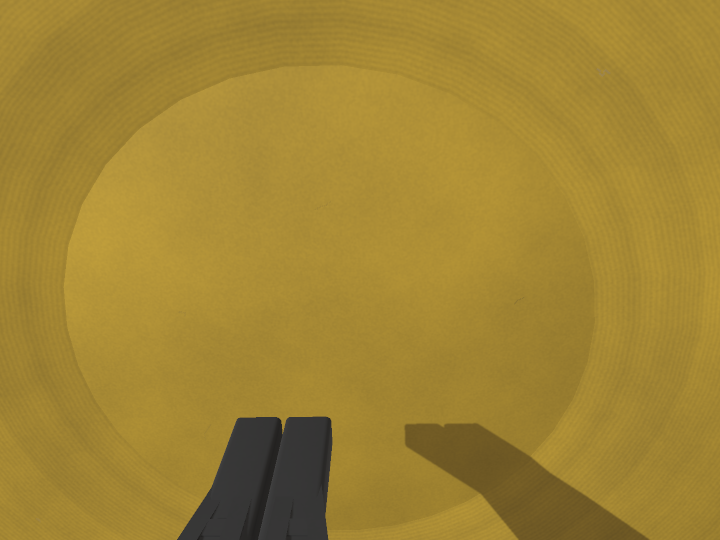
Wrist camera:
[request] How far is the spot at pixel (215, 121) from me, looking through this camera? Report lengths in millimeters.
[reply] ~115 mm.
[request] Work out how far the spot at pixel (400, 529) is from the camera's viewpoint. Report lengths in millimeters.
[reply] ~165 mm.
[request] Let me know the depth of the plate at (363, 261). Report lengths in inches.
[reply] ~5.0 in.
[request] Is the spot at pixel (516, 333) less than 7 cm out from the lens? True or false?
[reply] False.
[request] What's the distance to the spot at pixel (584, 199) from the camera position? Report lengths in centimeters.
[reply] ~11.9 cm.
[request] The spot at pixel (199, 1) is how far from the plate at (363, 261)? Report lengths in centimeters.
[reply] ~6.6 cm.
